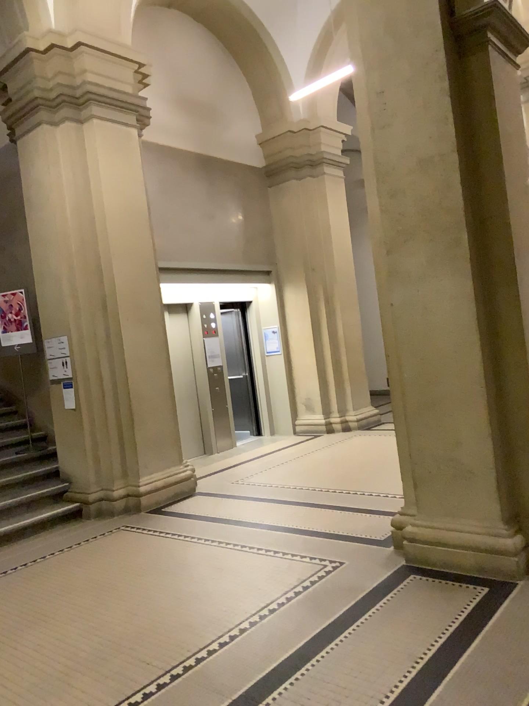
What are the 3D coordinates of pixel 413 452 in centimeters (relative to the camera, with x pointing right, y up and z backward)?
(96, -68, -373)

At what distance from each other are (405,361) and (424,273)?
570 mm

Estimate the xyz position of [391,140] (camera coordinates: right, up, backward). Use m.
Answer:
(0.79, 1.26, -3.60)

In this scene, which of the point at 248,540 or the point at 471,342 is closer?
the point at 471,342

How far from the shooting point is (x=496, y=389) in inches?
135

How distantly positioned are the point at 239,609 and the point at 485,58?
11.6 feet

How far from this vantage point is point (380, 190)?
3678 millimetres

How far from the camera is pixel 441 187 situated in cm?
342

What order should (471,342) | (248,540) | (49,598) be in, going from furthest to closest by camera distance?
1. (248,540)
2. (49,598)
3. (471,342)

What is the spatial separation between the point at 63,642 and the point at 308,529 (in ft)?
6.36

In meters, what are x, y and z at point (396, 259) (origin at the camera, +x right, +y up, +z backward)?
(0.83, 0.54, -3.65)

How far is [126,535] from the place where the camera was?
191 inches

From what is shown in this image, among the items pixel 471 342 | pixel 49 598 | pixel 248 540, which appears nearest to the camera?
pixel 471 342

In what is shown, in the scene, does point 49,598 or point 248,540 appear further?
point 248,540

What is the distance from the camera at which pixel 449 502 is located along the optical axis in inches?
140

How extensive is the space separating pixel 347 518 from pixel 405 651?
195cm

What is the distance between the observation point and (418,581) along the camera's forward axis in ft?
11.0

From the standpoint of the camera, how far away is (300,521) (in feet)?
15.2

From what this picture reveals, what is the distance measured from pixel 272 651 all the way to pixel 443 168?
2.75 meters

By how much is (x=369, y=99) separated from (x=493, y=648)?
3122 millimetres

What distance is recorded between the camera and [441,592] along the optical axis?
3186mm

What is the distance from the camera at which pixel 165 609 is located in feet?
11.0
